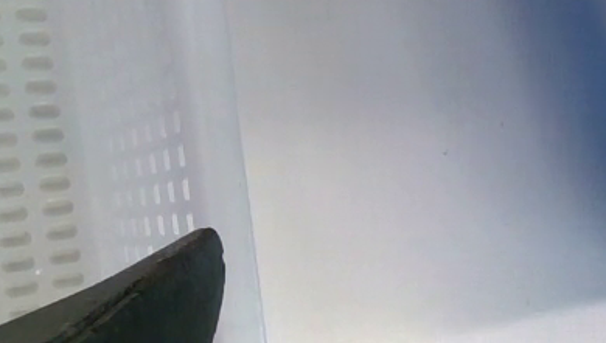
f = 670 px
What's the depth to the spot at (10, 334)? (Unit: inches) 3.8 inches
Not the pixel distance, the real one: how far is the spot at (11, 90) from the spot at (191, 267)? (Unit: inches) 6.9 inches
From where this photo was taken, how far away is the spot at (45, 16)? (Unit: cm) 28.4 centimetres
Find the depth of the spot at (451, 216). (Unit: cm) 33.0 centimetres
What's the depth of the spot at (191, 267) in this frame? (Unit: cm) 13.5 centimetres
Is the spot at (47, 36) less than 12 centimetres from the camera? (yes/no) No
